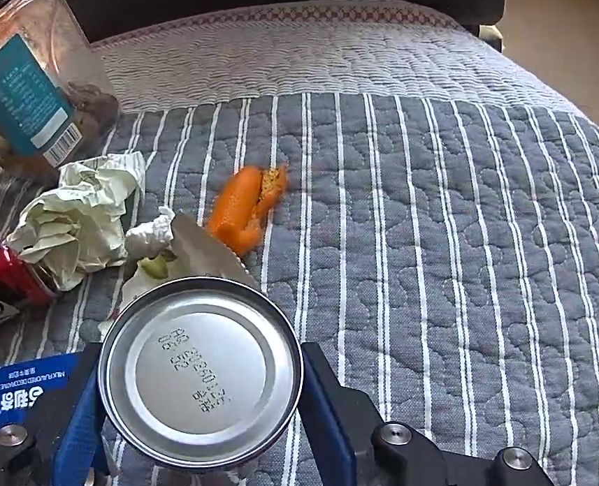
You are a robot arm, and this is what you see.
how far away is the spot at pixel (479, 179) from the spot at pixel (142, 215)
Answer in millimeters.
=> 216 mm
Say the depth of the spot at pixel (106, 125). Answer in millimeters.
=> 298 mm
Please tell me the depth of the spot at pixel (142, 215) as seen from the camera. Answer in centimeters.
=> 25.8 cm
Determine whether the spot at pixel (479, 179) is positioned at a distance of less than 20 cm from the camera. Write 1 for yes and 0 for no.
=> 0
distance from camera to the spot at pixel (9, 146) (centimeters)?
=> 24.0 cm
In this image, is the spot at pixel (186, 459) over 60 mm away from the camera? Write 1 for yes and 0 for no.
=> 1
